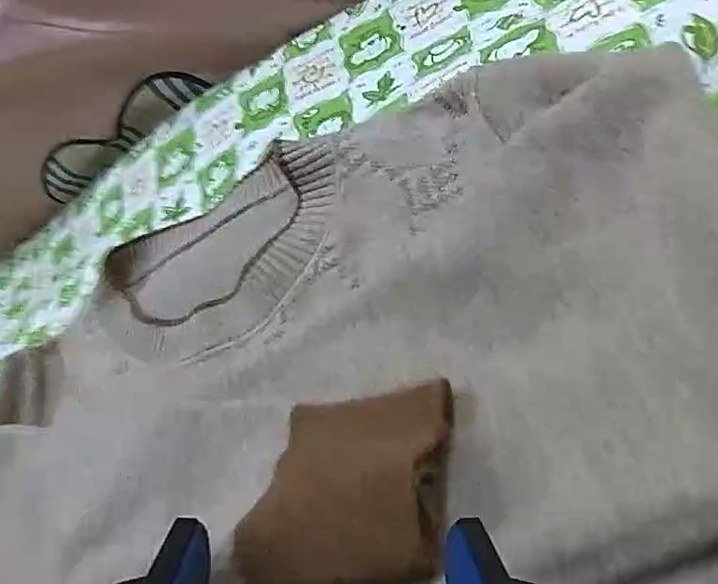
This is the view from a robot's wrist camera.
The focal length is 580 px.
depth at pixel <253, 317> (centimeters) ... 27.5
3D distance between pixel <235, 225> and pixel <253, 317> (centimeters) ... 7.2
Euclidean pixel <310, 87>–pixel <154, 59> (centimeters) ... 14.9
closest to lens, pixel <243, 250> or pixel <631, 204> ... pixel <631, 204>
